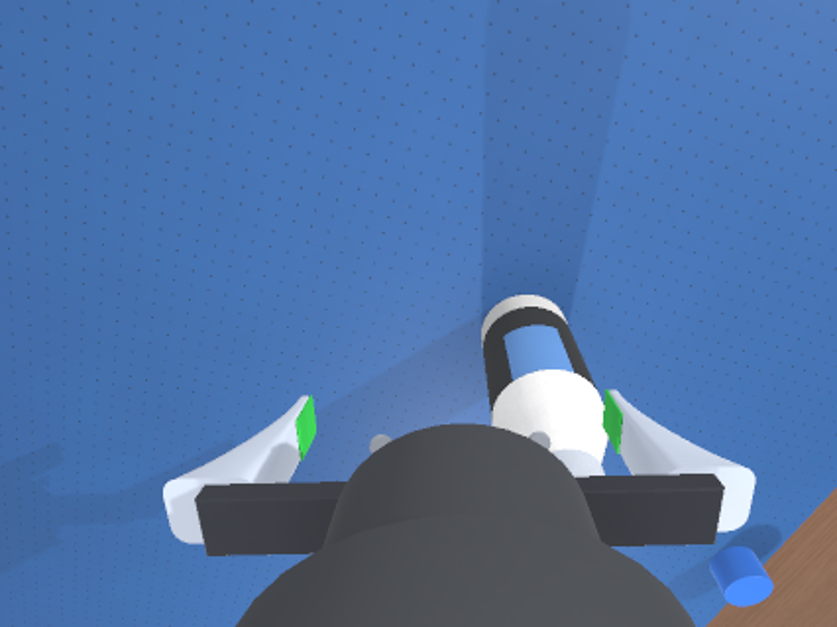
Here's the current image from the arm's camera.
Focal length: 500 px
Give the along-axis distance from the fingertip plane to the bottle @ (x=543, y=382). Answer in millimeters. About 43 mm.
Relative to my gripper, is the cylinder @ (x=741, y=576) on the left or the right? Right.
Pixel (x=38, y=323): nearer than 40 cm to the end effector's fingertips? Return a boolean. True
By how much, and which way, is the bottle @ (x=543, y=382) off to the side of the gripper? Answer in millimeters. 35 mm right.
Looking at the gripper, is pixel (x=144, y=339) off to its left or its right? Left.
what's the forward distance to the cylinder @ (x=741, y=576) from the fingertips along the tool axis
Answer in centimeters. About 13.9 cm.
